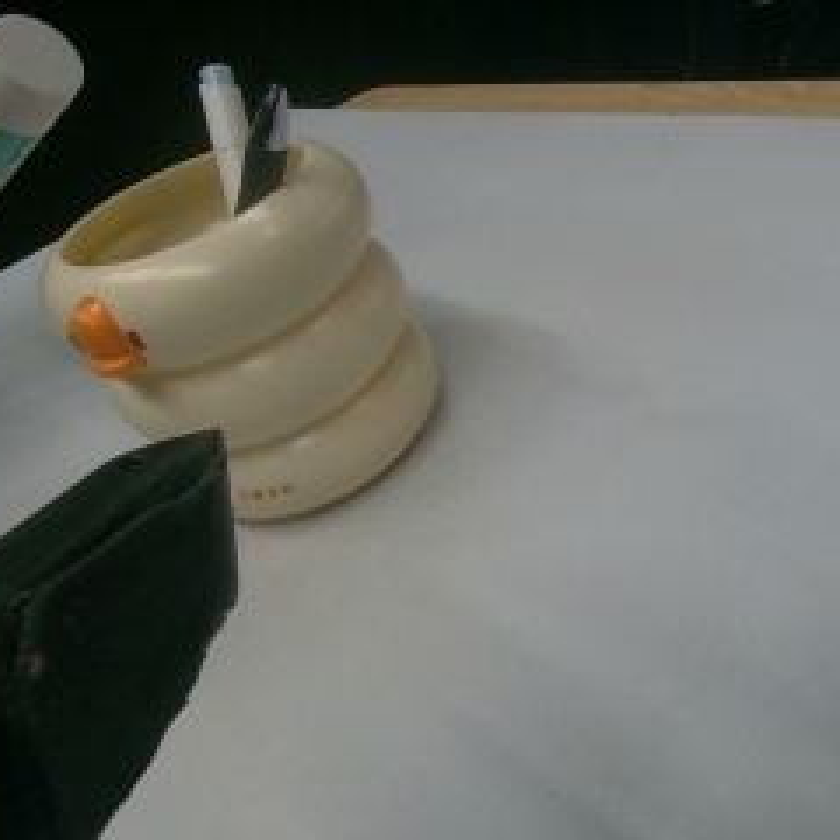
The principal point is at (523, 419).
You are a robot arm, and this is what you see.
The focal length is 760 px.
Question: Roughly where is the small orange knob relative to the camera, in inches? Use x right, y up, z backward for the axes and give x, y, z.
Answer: [-4.2, 0.8, -7.8]

